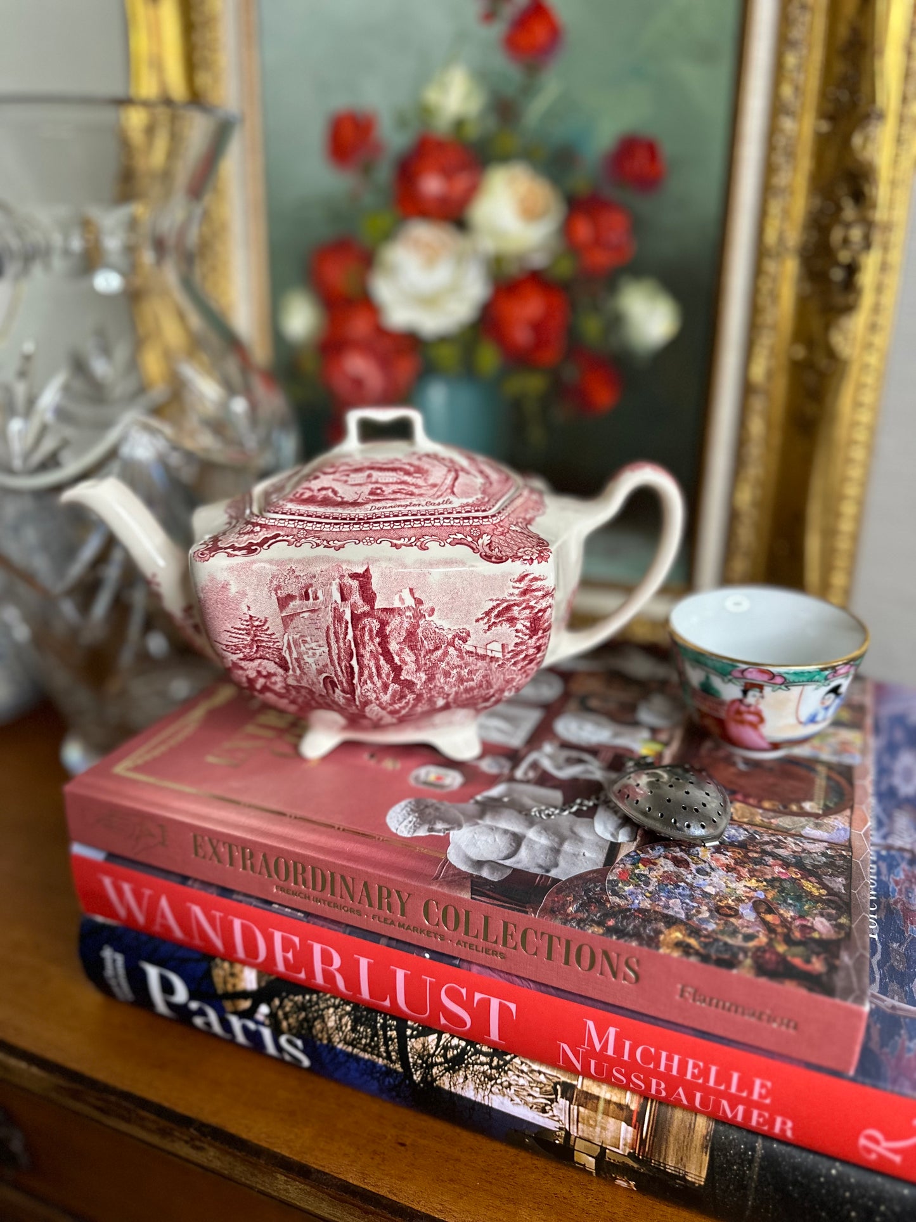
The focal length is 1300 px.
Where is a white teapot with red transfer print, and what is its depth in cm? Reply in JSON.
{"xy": [385, 583], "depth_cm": 47.7}
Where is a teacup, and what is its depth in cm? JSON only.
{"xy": [764, 664], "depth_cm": 51.5}
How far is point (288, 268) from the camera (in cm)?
71.7
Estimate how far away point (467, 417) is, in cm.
69.9
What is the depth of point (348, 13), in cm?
65.4
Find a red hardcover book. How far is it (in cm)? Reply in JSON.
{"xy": [525, 870], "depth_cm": 47.6}
